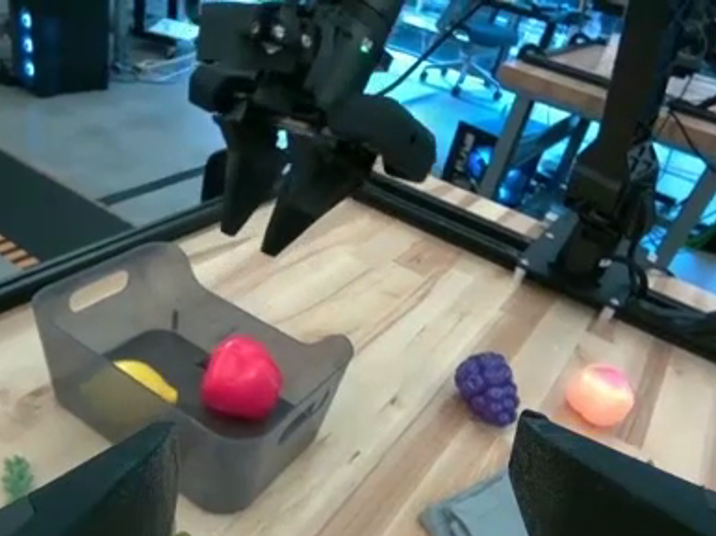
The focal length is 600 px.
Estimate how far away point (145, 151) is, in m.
3.178
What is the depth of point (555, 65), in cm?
186.9
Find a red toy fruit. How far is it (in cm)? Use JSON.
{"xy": [240, 381], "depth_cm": 42.8}
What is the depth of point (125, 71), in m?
4.227
